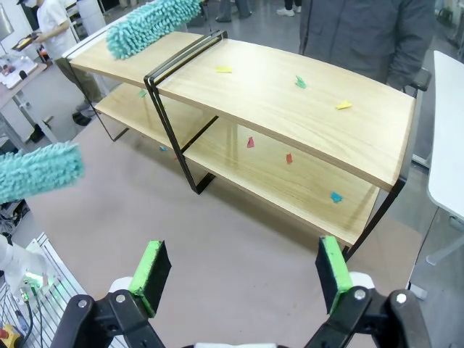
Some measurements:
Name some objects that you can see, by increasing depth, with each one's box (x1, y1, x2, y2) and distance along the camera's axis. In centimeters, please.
1. yellow paper scrap: [336, 100, 352, 109]; 34.9 cm
2. yellow paper scrap: [215, 66, 232, 73]; 42.5 cm
3. blue paper scrap: [331, 191, 343, 203]; 45.7 cm
4. white table: [426, 51, 464, 265]; 64.2 cm

